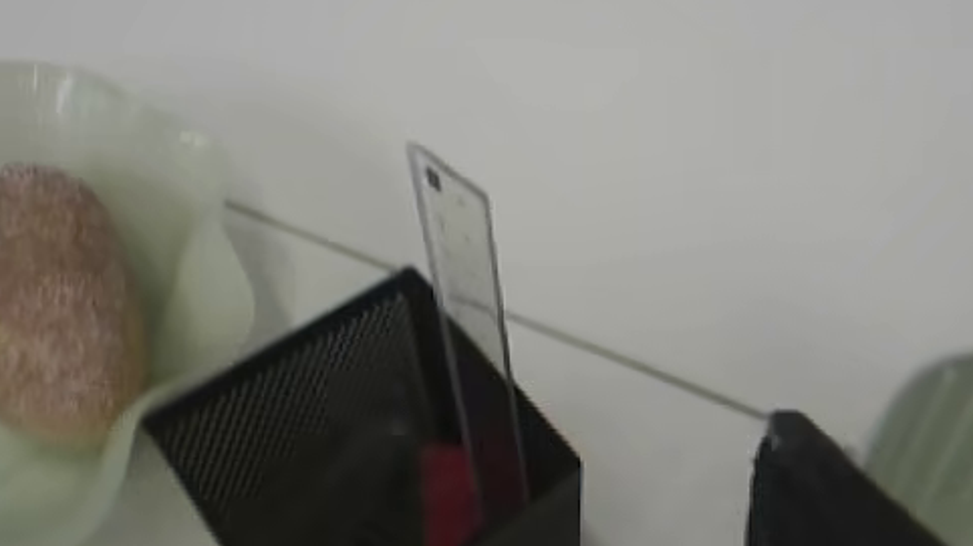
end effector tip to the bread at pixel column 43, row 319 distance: 24.0 cm
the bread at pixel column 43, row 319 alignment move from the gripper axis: left by 15.8 cm; down by 7.3 cm
